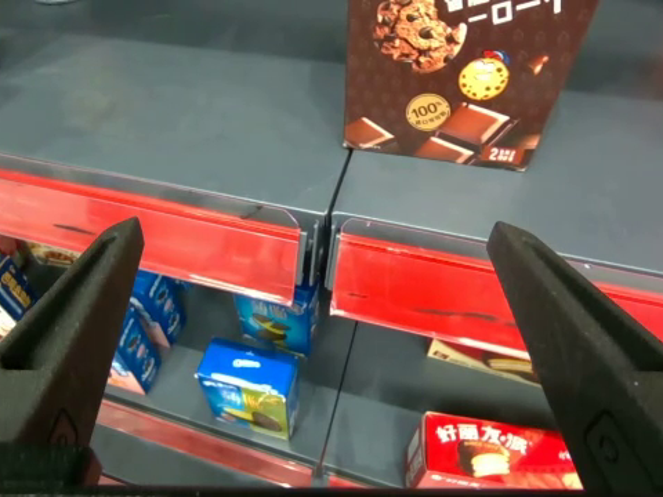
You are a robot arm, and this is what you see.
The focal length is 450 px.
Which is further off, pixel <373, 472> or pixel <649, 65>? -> pixel <373, 472>
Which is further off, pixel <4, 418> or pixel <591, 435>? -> pixel <591, 435>
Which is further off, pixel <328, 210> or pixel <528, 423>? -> pixel <528, 423>
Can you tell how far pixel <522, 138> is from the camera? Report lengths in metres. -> around 0.220 m
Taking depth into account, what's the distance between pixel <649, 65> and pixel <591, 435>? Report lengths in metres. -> around 0.296 m
